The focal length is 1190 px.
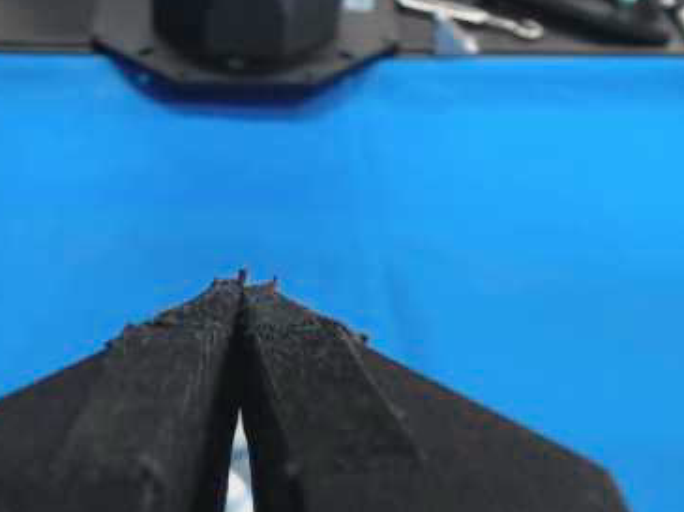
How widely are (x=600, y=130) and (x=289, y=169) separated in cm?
19.6

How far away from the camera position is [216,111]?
0.730 m

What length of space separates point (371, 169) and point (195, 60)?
0.480 ft

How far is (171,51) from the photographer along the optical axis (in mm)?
760

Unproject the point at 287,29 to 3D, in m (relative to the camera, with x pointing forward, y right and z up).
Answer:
(0.753, -0.034, 0.143)

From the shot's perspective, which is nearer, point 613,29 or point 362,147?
point 362,147

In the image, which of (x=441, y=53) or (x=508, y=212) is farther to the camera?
(x=441, y=53)

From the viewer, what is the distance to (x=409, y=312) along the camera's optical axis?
59.0cm

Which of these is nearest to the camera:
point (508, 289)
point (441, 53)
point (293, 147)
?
point (508, 289)

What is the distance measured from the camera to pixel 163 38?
0.774 meters

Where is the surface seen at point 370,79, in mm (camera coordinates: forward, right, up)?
(772, 18, 113)

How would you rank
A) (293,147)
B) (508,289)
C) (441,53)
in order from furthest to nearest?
(441,53) > (293,147) > (508,289)

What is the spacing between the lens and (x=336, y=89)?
0.761 meters

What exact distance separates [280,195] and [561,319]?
16.9cm

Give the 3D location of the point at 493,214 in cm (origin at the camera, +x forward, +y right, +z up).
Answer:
(66.1, 8.2, 2.2)

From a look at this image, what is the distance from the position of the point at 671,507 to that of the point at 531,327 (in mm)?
124

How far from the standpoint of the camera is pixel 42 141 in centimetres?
69.0

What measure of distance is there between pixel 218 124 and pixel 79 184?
0.102 m

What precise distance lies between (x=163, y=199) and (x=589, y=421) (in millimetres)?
258

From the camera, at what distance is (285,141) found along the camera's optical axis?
70.8 cm

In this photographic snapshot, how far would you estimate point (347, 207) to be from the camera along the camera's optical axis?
65.8 cm

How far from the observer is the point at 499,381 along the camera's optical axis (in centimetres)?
55.3

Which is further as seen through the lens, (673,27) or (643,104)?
(673,27)
